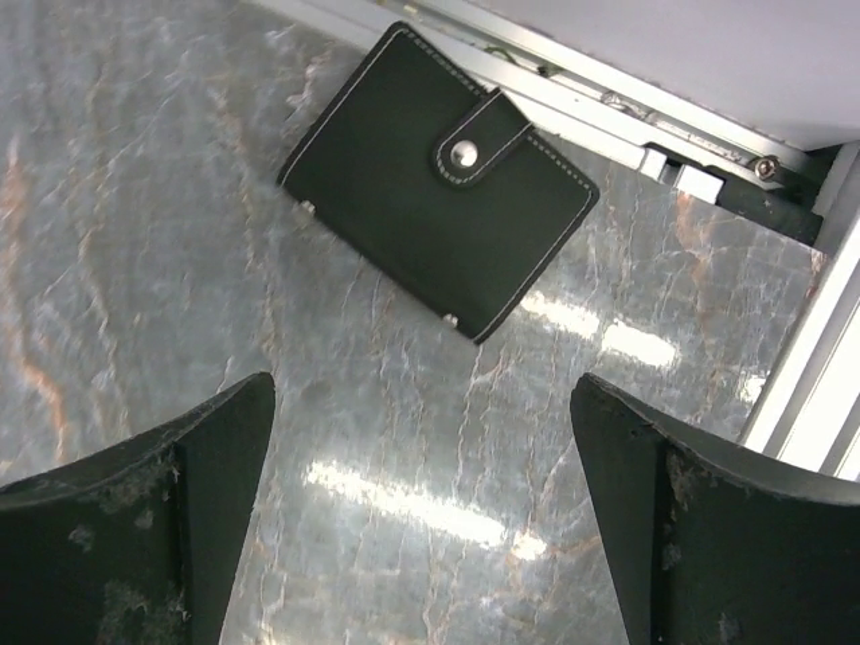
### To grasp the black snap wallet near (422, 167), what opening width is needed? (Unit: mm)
104 millimeters

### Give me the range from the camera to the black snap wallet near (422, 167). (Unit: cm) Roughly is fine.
20 centimeters

